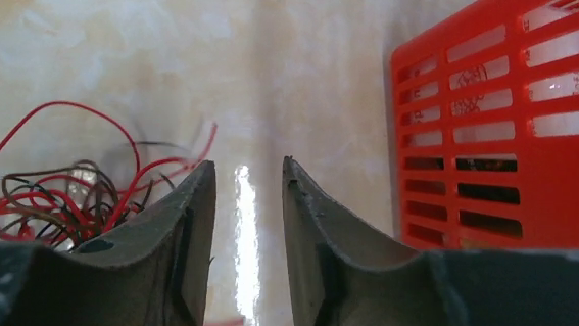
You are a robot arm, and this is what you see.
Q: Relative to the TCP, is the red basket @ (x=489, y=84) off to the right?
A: Yes
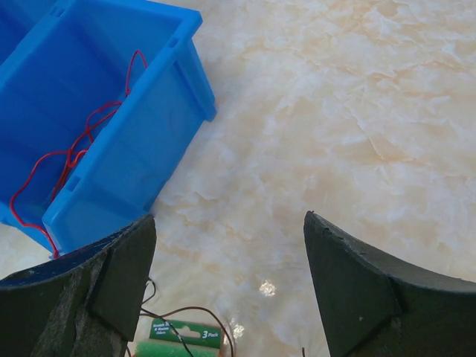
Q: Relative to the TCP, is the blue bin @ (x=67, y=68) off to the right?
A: No
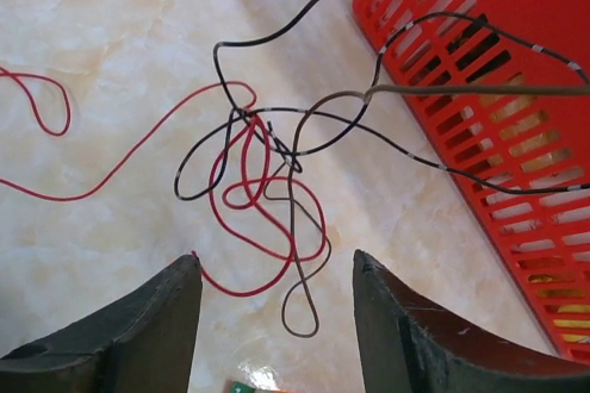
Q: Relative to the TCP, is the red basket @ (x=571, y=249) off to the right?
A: Yes
